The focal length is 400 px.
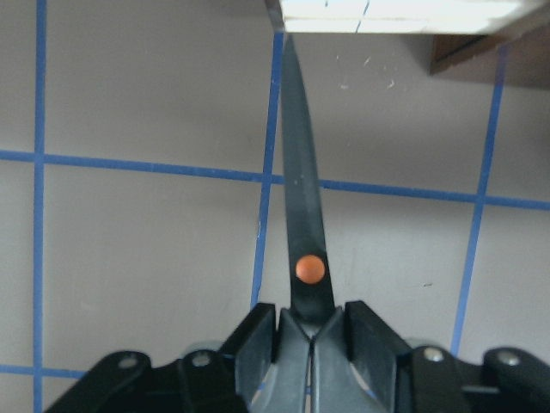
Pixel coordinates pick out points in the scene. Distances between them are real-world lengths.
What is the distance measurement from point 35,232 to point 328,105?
341 mm

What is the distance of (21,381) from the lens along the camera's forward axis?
0.441m

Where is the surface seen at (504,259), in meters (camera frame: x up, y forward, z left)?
(-0.062, 0.454, -0.259)

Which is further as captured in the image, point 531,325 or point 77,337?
point 531,325

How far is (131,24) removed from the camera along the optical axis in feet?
1.327

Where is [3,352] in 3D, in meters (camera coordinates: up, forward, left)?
(-0.162, 0.436, 0.304)

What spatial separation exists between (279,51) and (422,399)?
1.277 feet

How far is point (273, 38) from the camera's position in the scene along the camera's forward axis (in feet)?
1.358

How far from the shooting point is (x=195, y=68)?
41.3cm

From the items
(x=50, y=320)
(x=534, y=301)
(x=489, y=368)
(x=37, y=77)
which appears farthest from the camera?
(x=534, y=301)

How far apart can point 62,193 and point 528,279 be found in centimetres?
52.8

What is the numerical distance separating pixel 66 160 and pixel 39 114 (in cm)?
5.3

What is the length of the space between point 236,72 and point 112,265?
245mm

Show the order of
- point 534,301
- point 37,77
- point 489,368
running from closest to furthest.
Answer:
point 489,368, point 37,77, point 534,301

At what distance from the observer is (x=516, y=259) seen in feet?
1.493

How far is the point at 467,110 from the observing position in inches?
17.03

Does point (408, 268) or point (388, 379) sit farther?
point (408, 268)

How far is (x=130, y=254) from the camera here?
429 mm

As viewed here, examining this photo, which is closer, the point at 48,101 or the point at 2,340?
the point at 48,101

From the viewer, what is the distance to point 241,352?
0.111 m

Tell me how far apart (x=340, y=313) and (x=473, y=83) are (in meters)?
0.378

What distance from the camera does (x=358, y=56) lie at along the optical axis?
42.1 cm

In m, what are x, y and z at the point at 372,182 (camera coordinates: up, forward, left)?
(0.025, 0.437, -0.103)
